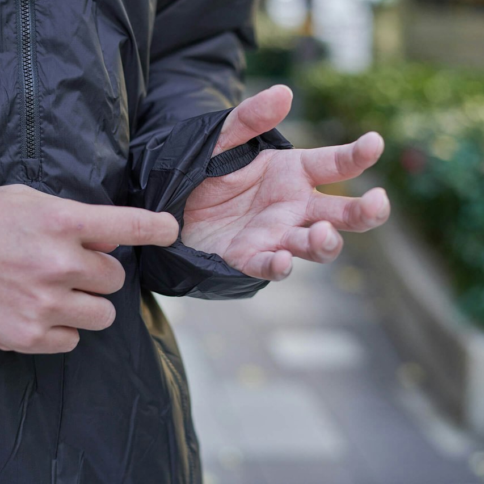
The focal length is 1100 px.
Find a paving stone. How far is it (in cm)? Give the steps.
Pixel: (316, 349)
Edges: (269, 345), (365, 352)
Size in pixels = sqrt((365 - 269)^2 + (352 - 345)^2) = 96 px
Actual size ≈ 29.8 cm
Depth = focal length * actual size / size in pixels = 1100 * 29.8 / 96 = 341.5 cm
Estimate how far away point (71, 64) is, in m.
1.238
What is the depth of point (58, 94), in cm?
123.3
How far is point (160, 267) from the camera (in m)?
1.293
